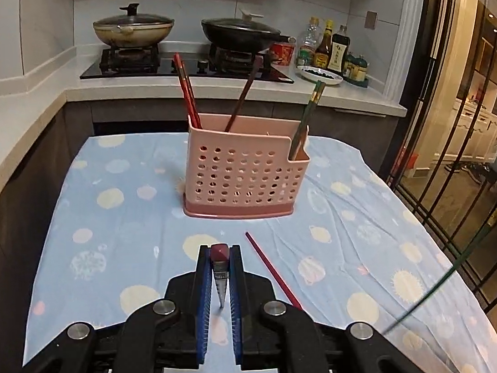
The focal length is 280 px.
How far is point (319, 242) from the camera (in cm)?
41.4
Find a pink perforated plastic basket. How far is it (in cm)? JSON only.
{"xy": [240, 175], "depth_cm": 39.6}
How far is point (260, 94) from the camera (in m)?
0.862
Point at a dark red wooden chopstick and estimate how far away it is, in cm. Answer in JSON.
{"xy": [288, 292], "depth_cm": 32.9}
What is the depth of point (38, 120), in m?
0.548
